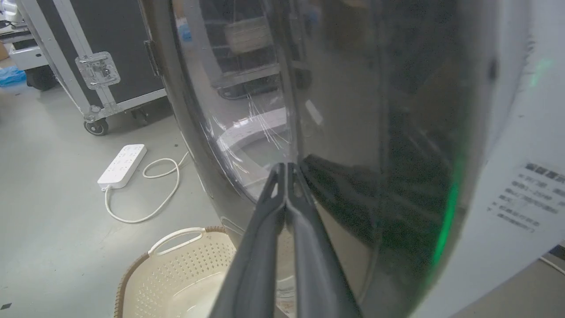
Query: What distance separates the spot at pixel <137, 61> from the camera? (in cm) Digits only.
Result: 92.6
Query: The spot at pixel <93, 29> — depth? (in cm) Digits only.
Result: 76.6
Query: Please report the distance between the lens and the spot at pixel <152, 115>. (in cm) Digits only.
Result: 120.5
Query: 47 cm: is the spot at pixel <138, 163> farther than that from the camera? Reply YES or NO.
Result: YES
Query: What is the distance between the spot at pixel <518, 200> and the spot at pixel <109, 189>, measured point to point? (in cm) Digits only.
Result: 100.8
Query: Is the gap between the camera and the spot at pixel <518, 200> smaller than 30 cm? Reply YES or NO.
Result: YES
